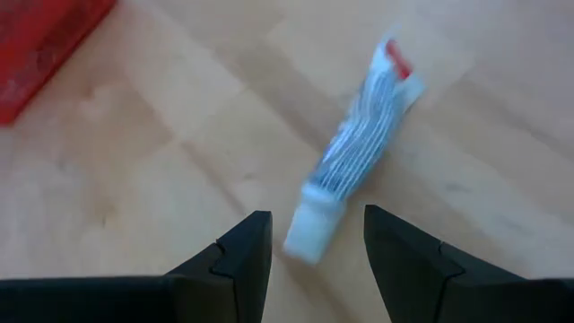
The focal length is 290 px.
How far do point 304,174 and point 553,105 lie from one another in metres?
0.113

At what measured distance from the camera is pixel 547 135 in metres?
0.122

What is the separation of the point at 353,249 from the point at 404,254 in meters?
0.049

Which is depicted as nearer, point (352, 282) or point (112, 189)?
point (352, 282)

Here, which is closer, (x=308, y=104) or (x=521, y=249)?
(x=521, y=249)

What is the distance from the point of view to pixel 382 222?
88mm

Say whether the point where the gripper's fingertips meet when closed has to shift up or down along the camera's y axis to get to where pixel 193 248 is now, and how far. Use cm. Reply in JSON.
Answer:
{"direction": "down", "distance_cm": 2.0}

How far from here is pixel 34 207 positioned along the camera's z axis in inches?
6.33

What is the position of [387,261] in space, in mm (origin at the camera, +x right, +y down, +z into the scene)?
(29, 28, 84)

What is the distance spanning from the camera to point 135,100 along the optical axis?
0.174m

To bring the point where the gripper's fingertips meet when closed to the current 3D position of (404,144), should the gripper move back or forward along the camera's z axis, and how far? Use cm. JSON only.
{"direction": "forward", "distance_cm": 2.3}

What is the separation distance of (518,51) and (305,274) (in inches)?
5.70

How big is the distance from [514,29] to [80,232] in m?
0.243

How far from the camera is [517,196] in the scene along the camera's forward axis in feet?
0.381

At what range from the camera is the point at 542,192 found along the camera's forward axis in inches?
4.52

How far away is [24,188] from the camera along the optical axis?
167mm

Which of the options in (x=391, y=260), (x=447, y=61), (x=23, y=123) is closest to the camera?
(x=391, y=260)

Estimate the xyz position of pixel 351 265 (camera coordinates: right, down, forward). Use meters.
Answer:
(0.025, 0.041, 0.119)

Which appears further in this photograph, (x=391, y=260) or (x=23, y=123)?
(x=23, y=123)

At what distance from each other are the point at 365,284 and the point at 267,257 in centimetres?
4.8

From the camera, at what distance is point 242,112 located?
15.6 centimetres

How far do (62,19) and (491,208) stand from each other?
26.6 cm

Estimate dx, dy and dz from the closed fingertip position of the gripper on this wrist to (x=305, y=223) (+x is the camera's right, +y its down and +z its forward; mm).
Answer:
(-4, 5, 7)

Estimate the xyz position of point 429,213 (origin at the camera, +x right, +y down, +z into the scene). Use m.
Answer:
(0.058, 0.020, 0.120)

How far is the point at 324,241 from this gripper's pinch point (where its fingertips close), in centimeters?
1.5

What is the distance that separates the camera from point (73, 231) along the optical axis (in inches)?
5.92

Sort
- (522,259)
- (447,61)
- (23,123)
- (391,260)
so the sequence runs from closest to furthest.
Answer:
1. (391,260)
2. (522,259)
3. (447,61)
4. (23,123)
